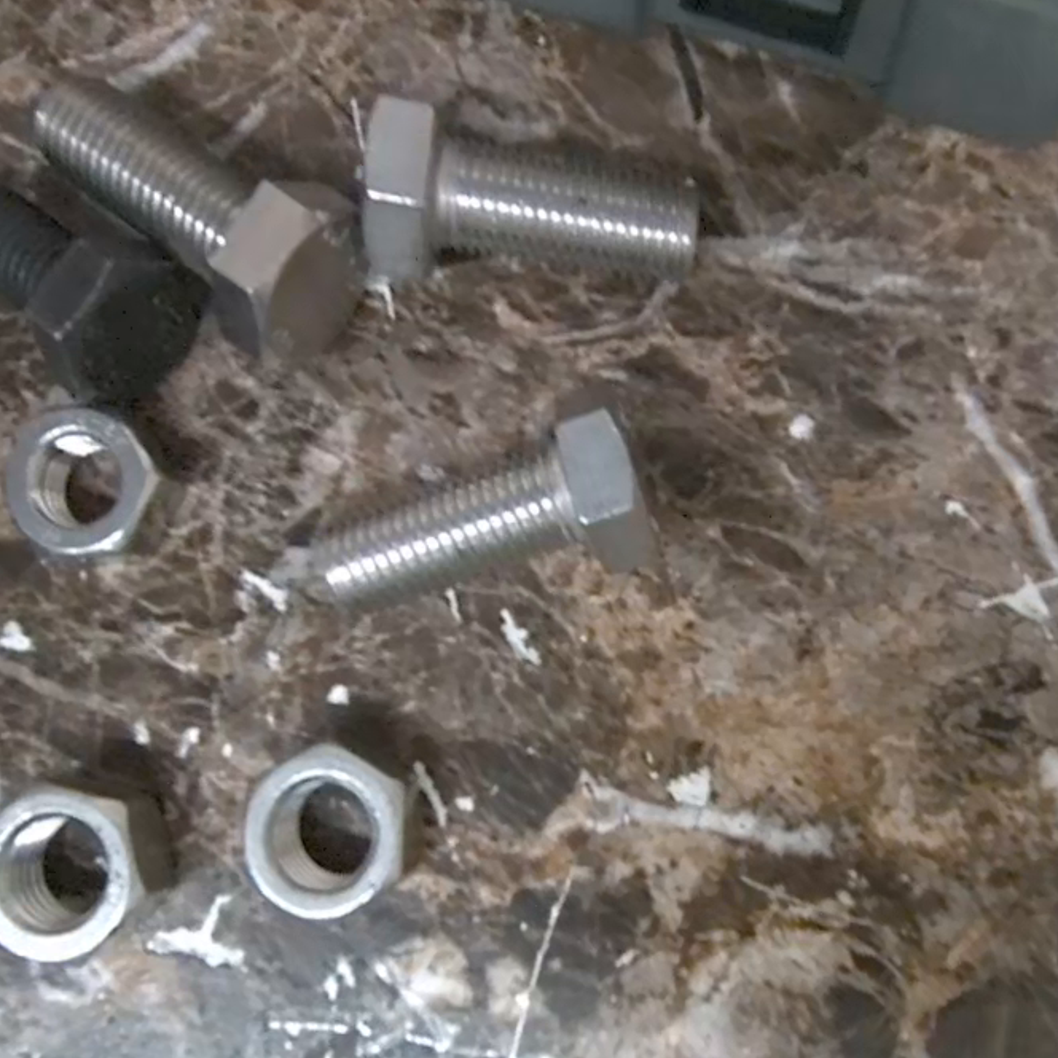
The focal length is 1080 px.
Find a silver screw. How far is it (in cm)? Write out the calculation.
Position in the image: (459, 195)
Edge pixels: (364, 187), (697, 197)
Apparent span = √((697 - 364)² + (197 - 187)²) = 333 px
Real span ≈ 4.9 cm
Depth = focal length · real span / apparent span = 1080 · 4.9 / 333 = 15.9 cm
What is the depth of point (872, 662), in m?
0.177
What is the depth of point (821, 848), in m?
0.176
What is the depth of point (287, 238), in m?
0.152
